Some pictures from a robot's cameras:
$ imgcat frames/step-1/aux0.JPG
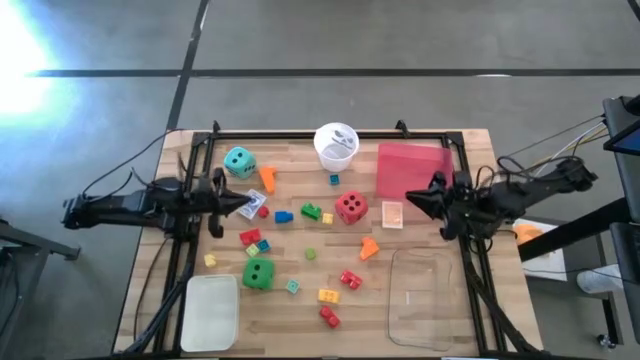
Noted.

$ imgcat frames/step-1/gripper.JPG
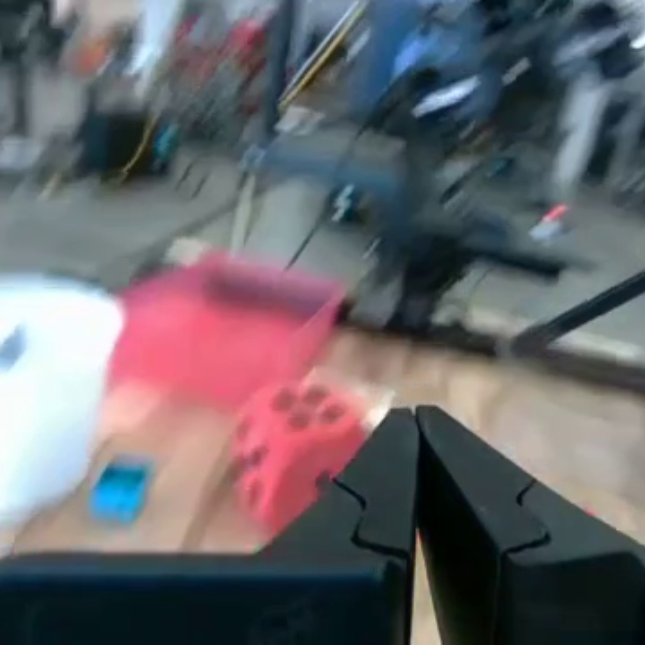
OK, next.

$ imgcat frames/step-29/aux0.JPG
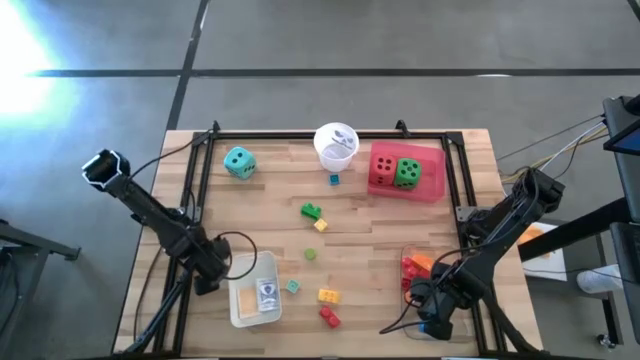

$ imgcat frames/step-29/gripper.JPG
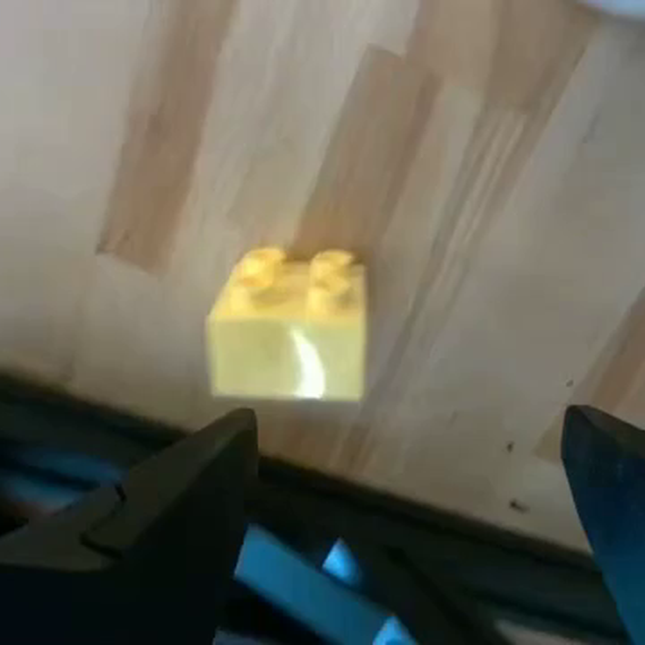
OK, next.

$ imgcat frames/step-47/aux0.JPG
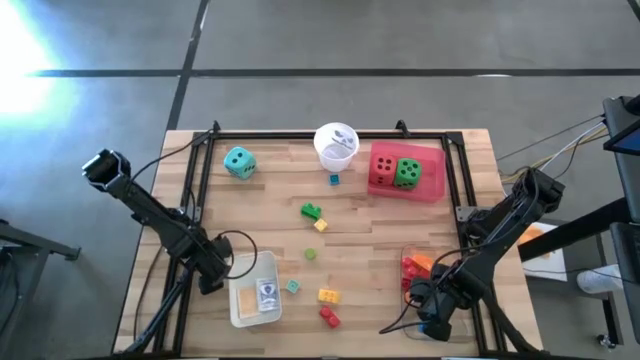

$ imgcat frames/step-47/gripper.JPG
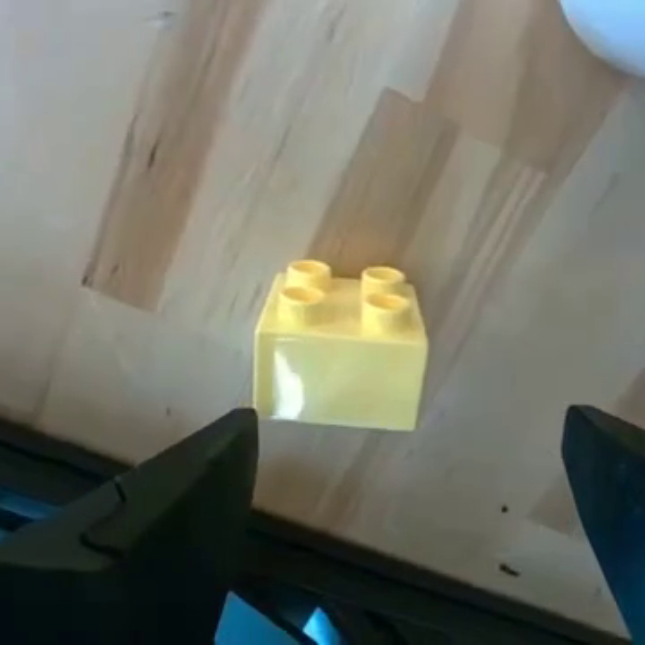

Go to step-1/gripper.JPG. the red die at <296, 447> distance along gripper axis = 10 inches
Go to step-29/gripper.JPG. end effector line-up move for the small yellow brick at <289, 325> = 1 inch to the left, then 1 inch up
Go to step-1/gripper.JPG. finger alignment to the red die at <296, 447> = 2 inches to the left, then 6 inches down
